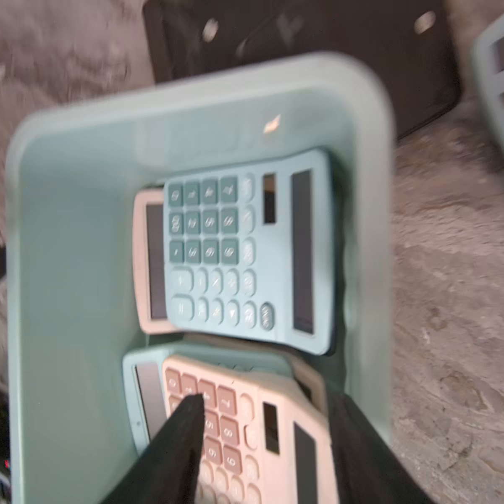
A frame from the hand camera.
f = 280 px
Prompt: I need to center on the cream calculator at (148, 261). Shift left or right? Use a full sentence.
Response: To center on the cream calculator at (148, 261), the arm must translate left.

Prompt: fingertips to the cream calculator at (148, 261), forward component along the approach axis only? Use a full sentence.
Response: The gripper's remaining advance to be level with the cream calculator at (148, 261) is 138 mm.

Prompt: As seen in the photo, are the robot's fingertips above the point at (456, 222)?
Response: No.

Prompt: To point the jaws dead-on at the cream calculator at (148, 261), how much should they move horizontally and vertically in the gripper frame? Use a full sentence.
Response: The alignment correction needed for the cream calculator at (148, 261) in the gripper's own frame is 100 mm left and 24 mm down.

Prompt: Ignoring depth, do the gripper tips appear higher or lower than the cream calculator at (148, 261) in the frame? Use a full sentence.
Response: The gripper tips are lower in the frame.

